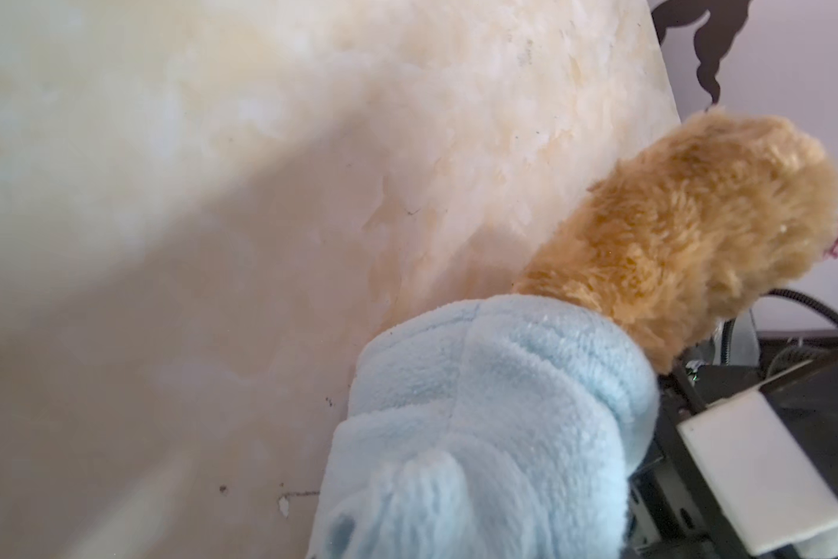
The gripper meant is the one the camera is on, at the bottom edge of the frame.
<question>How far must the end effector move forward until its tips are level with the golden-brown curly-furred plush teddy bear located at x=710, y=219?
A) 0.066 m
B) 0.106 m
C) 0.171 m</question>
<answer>A) 0.066 m</answer>
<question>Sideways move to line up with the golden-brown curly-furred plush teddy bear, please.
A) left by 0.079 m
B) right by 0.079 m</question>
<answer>B) right by 0.079 m</answer>
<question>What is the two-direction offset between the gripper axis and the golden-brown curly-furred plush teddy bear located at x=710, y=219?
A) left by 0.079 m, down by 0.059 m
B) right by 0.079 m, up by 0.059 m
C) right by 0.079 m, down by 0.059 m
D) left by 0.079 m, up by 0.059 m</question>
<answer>B) right by 0.079 m, up by 0.059 m</answer>
